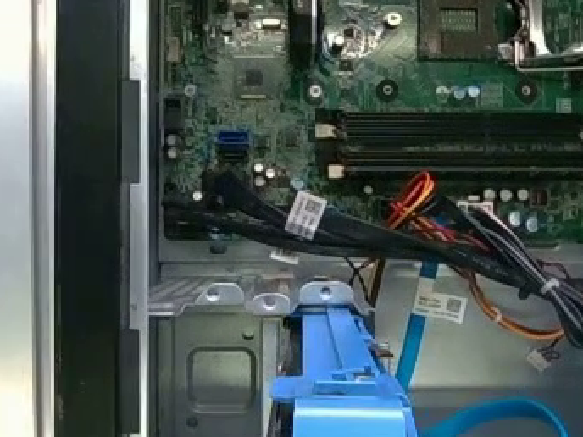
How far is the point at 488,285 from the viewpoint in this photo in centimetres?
37.1

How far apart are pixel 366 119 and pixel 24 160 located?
0.191 metres

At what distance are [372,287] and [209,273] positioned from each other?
0.320 ft

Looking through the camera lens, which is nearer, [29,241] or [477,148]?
[477,148]

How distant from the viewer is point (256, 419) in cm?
36.9

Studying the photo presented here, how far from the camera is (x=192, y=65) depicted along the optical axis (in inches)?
14.06

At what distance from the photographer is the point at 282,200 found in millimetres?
357

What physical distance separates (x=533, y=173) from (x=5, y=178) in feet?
0.941

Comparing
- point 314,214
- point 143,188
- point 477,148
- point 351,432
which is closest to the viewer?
point 351,432

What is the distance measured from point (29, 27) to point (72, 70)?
205 millimetres

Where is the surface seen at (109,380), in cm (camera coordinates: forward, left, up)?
(19.9, 5.4, -4.8)

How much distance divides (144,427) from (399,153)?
200 millimetres

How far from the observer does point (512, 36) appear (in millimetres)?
361

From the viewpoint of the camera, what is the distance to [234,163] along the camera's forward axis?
357 mm

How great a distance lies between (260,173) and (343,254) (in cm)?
8.2

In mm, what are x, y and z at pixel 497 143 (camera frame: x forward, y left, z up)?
(352, -108, 40)

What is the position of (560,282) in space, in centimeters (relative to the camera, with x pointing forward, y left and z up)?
(30.0, -12.0, -2.8)

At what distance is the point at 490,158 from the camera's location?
35.0 cm

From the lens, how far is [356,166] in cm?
34.0

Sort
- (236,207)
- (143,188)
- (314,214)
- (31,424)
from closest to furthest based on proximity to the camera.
1. (143,188)
2. (314,214)
3. (236,207)
4. (31,424)

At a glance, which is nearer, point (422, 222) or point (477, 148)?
point (422, 222)

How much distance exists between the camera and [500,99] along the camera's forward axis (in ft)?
1.185

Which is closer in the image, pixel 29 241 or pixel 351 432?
pixel 351 432
